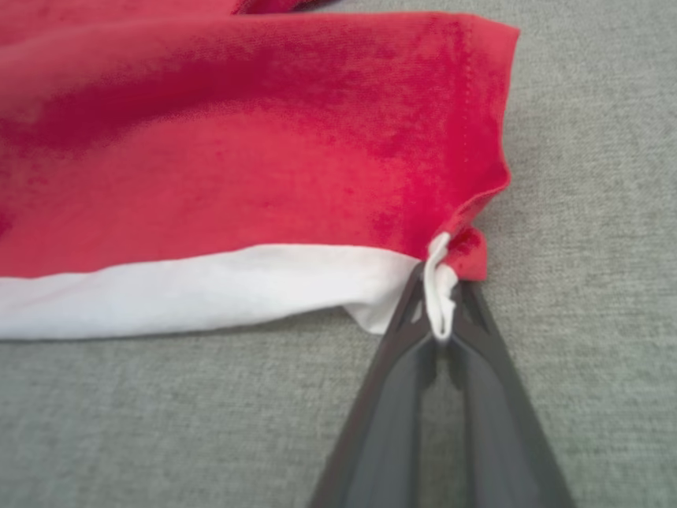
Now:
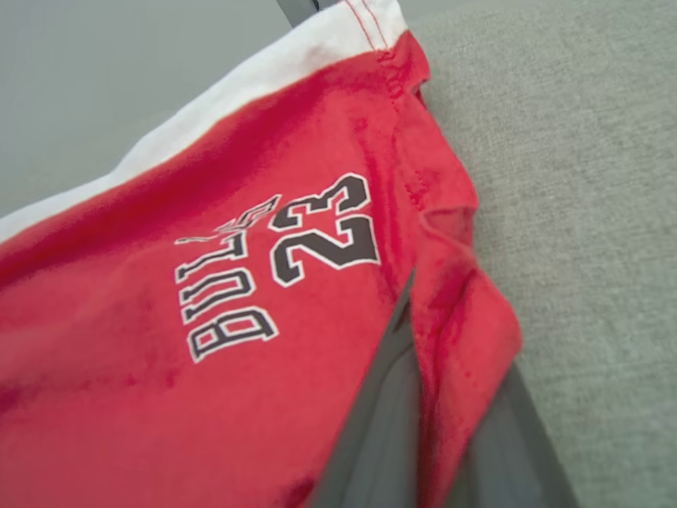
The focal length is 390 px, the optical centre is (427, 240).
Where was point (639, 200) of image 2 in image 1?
[599, 17]
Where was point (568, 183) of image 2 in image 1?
[554, 8]
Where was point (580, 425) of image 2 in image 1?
[532, 104]
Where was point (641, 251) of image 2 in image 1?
[593, 38]
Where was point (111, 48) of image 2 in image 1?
out of view
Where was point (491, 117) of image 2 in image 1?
out of view
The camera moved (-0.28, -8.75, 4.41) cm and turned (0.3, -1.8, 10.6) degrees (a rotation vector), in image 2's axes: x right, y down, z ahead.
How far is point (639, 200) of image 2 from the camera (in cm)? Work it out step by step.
Same point in image 1: (599, 17)
Lens distortion: small
With the camera's turn undone = (599, 17) rotated by (-0.3, 1.8, -10.6) degrees = (569, -12)
Shift in y = -12 - 200 = -212 px
Pixels from centre = -12 - 240 = -252 px
Depth = (focal length * move down - pixels from centre * move ahead) / shift = (390 * (-8.75) - (-252) * 4.41) / (-212) = (-3412.5 - (-1111.32)) / (-212) = -2301.18 / (-212) = 10.9 cm
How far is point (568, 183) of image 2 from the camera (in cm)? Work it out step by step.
Same point in image 1: (554, 8)
Lens distortion: small
With the camera's turn undone = (554, 8) rotated by (-0.3, 1.8, -10.6) degrees = (522, -12)
Shift in y = -12 - 183 = -195 px
Pixels from centre = -12 - 240 = -252 px
Depth = (focal length * move down - pixels from centre * move ahead) / shift = (390 * (-8.75) - (-252) * 4.41) / (-195) = (-3412.5 - (-1111.32)) / (-195) = -2301.18 / (-195) = 11.8 cm
